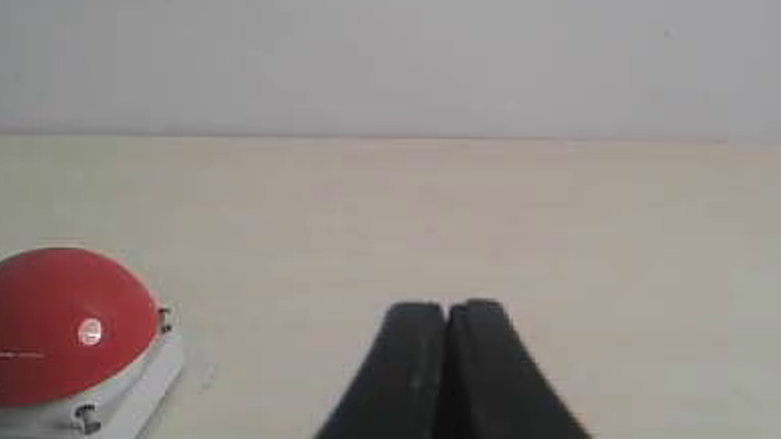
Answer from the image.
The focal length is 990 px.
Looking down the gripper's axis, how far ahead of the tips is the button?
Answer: Approximately 24.2 centimetres.
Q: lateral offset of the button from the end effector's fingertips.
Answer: Left by 15.5 centimetres.
